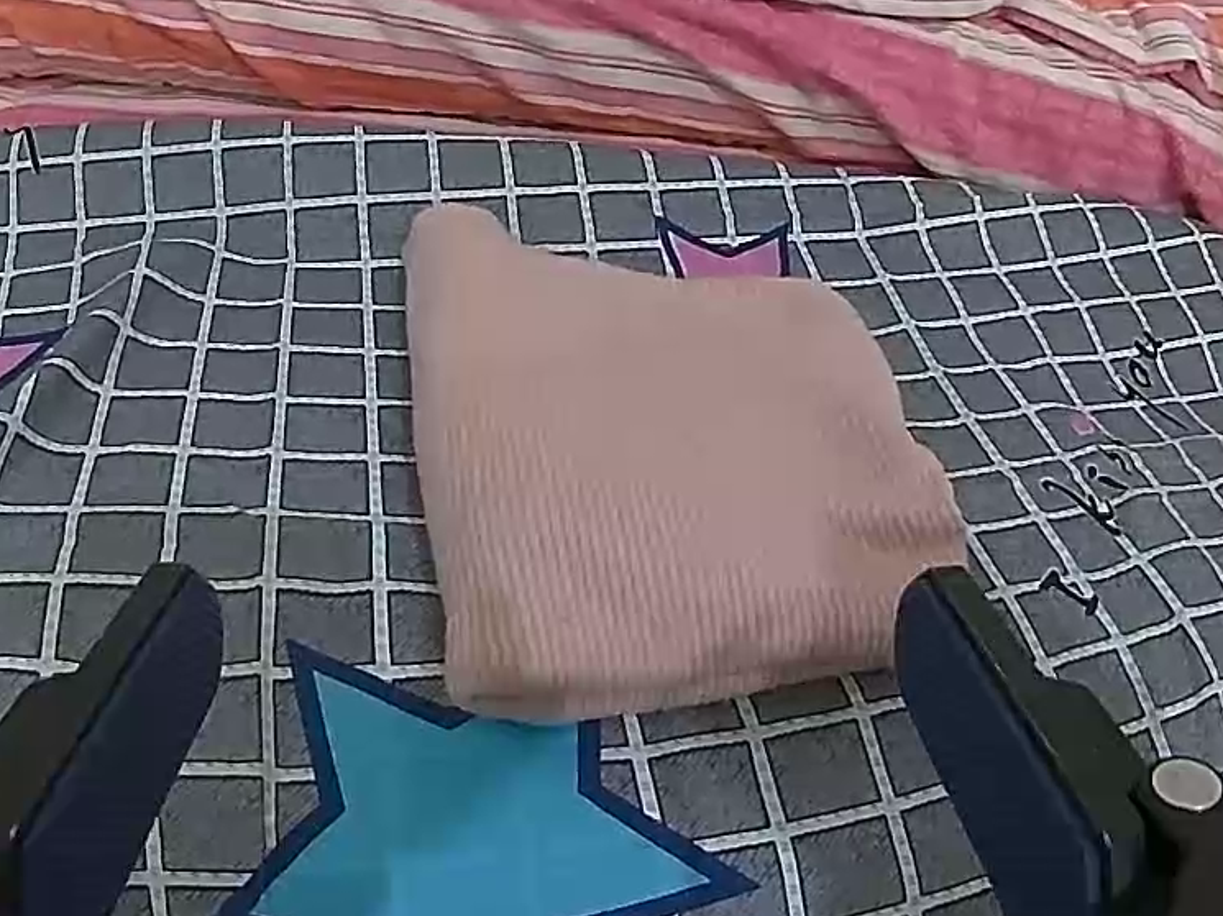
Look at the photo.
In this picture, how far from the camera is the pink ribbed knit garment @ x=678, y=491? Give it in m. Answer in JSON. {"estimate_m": 0.356}
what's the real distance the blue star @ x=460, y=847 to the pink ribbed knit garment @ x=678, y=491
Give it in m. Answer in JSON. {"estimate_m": 0.147}
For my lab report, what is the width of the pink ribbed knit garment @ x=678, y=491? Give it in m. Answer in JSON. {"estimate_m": 0.193}
